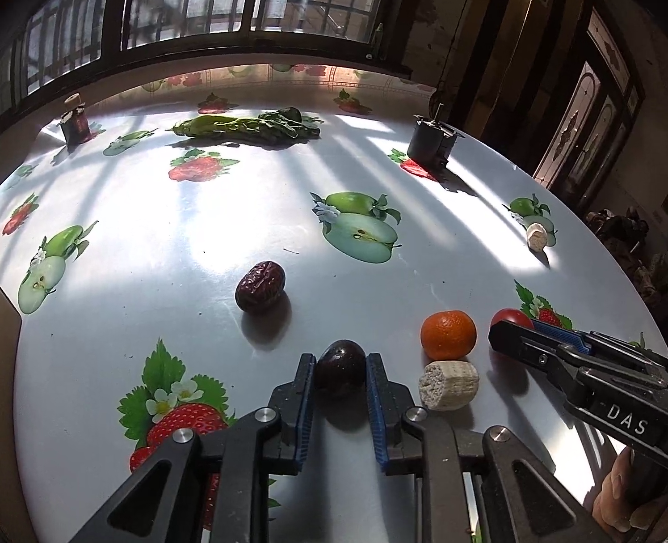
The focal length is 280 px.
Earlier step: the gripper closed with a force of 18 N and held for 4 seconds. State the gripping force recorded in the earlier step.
18 N

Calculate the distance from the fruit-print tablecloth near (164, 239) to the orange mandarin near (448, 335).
188 mm

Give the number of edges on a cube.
12 edges

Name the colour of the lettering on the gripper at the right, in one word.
White

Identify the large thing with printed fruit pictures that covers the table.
It is a tablecloth printed with strawberries and apples.

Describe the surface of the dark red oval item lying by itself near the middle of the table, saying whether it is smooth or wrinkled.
Its surface is wrinkled.

